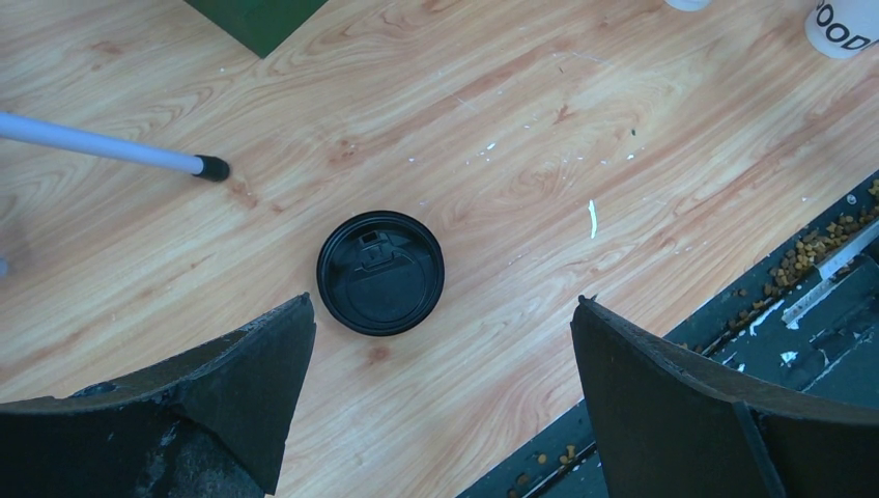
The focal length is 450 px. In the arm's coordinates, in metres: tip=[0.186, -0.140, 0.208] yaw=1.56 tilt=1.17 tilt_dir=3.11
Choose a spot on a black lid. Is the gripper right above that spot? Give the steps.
Black lid: pixel (379, 261)
Spot straight below the gripper: (428, 348)
Error right in the picture ~ -0.038 m
Error up in the picture ~ 0.063 m
Picture right, in the arm's axes = (cos(yaw), sin(yaw)) = (cos(1.56), sin(1.56)) = (0.011, 1.000)
Picture up, in the arm's axes = (-sin(yaw), cos(yaw)) = (-1.000, 0.011)
Move = error right * picture right + error up * picture up = -0.038 * (0.011, 1.000) + 0.063 * (-1.000, 0.011) = (-0.063, -0.037) m
Target = tip + move = (0.186, -0.140) + (-0.063, -0.037) = (0.123, -0.177) m
Length of the move = sqrt((-0.063)**2 + (-0.037)**2) = 0.073 m
Lined up (within 0.02 m)? 0.073 >= 0.02, so no
